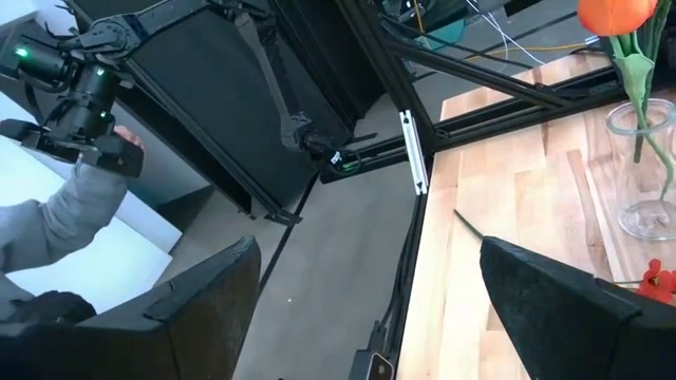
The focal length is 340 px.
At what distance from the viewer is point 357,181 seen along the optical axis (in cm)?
239.8

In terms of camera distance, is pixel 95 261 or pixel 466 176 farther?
pixel 95 261

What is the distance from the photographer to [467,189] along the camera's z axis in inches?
21.63

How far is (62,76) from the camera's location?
48.0 cm

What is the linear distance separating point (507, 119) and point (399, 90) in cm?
19.4

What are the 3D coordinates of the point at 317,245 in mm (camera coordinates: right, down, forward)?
(-169, 342, 2140)

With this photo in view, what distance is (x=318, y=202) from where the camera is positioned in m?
2.496

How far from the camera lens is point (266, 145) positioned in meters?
2.511

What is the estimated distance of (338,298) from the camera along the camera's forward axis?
5.641 ft

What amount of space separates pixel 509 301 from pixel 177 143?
2.809 meters

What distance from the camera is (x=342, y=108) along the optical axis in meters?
2.921

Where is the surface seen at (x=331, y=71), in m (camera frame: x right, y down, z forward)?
(-0.109, -0.976, 2.792)

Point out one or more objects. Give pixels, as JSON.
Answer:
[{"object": "glass vace", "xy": [639, 168]}, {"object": "orange flower", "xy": [619, 13]}]

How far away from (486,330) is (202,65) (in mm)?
2259

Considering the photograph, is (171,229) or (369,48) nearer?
(369,48)

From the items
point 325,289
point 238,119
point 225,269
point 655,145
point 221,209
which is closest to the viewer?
point 225,269

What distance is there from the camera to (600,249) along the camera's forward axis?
37.2cm

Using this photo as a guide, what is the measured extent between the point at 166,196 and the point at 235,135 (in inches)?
90.71
